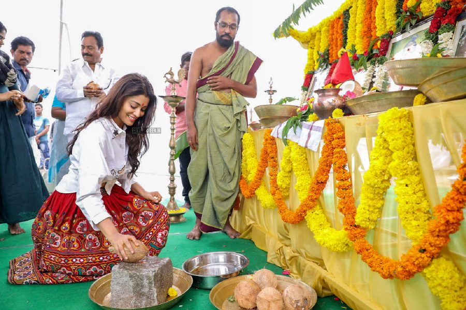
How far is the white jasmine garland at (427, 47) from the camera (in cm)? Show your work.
Opposite edges: (426, 39), (426, 56)
Actual size ≈ 14.2 cm
Size in the image = 56 − 39 = 17 px
Focal length ≈ 330 px
Distance from the camera = focal length × actual size ÷ size in the image = 330 × 14.2 ÷ 17 = 275.6 cm
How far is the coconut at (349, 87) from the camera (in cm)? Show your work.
Opposite edges: (339, 91), (363, 92)
Actual size ≈ 17.6 cm
Size in the image = √((363 − 339)² + (92 − 91)²) = 24 px
Distance from the camera = focal length × actual size ÷ size in the image = 330 × 17.6 ÷ 24 = 242.0 cm
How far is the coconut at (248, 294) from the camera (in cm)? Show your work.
Opposite edges: (248, 279), (248, 309)
Actual size ≈ 16.3 cm
Size in the image = 309 − 279 = 30 px
Distance from the camera = focal length × actual size ÷ size in the image = 330 × 16.3 ÷ 30 = 179.3 cm
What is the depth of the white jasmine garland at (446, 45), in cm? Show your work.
Opposite edges: (445, 32), (445, 55)
Actual size ≈ 18.6 cm
Size in the image = 55 − 32 = 23 px
Distance from the camera = focal length × actual size ÷ size in the image = 330 × 18.6 ÷ 23 = 266.9 cm
